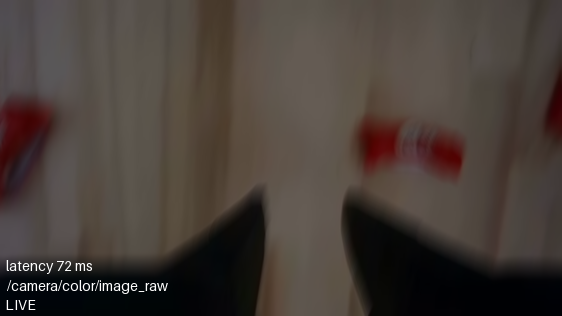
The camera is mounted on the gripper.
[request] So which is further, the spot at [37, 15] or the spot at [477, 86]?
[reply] the spot at [477, 86]
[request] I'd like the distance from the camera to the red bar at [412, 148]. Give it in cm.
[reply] 22.4 cm
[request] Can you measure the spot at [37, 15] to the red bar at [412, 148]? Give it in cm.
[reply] 29.9 cm
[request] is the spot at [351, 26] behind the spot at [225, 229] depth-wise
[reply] yep
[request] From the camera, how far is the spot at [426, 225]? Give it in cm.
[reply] 25.4 cm
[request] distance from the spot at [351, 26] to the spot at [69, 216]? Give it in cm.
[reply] 27.3 cm
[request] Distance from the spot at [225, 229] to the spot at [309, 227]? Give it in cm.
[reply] 17.7 cm
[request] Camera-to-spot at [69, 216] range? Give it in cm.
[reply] 22.6 cm
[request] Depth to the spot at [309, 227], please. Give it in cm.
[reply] 24.4 cm
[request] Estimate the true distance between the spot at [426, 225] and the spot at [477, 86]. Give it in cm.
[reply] 12.8 cm
